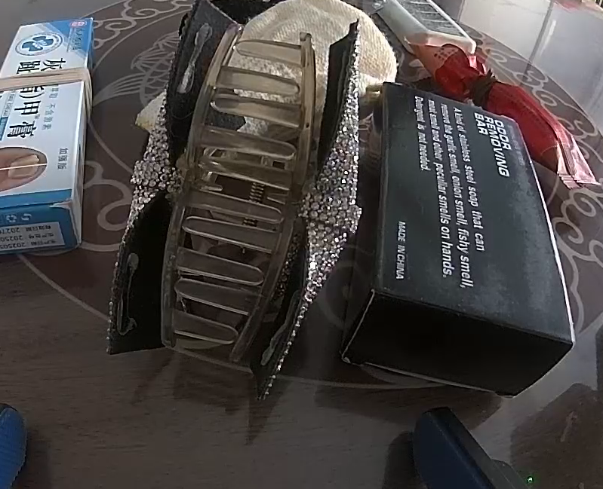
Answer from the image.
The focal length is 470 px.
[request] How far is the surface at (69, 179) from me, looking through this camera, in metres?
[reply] 0.119 metres
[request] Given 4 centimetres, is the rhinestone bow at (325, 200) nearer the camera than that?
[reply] No
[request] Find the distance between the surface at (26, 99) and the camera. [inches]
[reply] 5.4 inches
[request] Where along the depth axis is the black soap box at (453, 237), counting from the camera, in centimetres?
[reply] 10.9 centimetres
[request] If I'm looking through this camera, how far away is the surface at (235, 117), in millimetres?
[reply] 92 millimetres
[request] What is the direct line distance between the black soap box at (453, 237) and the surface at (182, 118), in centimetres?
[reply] 6.8 centimetres
